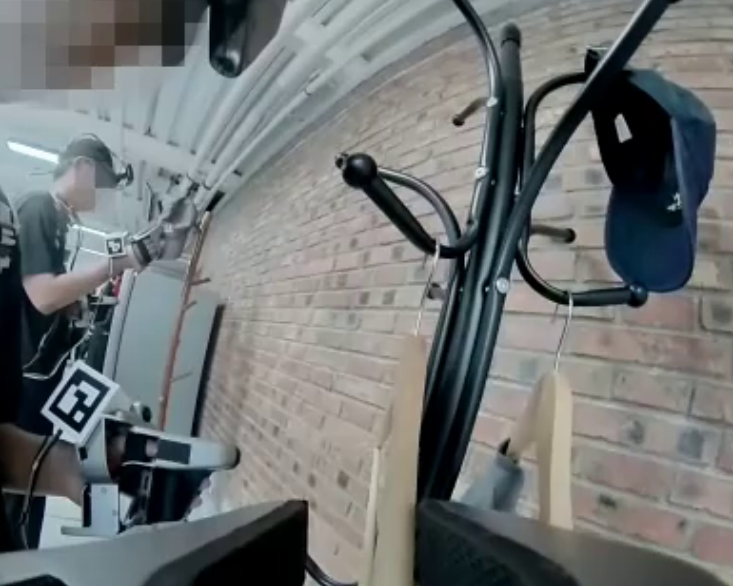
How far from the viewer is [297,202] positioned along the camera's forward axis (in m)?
1.334

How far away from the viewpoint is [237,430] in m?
1.118

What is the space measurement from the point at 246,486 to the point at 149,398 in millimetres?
833

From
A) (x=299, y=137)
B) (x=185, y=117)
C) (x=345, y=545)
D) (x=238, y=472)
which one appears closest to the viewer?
(x=345, y=545)

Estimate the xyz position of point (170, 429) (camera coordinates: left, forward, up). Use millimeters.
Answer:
(1203, 1397, -771)

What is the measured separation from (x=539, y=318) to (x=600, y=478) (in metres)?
0.266

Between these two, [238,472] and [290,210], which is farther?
[290,210]

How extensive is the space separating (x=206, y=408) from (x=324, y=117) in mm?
1792

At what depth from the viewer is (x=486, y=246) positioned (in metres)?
0.224

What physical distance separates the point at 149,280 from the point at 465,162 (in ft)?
5.160

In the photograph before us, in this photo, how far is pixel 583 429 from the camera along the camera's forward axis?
0.330 meters

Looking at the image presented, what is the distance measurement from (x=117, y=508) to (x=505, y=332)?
22.92 inches

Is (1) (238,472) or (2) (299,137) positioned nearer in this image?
(1) (238,472)

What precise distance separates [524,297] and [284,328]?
2.719 ft

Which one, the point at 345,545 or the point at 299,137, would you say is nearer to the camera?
the point at 345,545

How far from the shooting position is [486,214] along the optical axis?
0.760 ft

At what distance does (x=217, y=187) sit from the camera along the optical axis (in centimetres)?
243.8

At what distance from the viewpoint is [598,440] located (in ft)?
1.015

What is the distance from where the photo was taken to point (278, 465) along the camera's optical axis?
0.818 meters

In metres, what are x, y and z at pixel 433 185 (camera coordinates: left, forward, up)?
(-0.167, 0.731, 0.277)

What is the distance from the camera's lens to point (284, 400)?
904mm

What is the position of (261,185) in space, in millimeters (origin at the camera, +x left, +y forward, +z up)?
(699, 1913, 751)

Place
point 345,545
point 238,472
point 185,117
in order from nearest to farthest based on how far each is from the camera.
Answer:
1. point 345,545
2. point 238,472
3. point 185,117
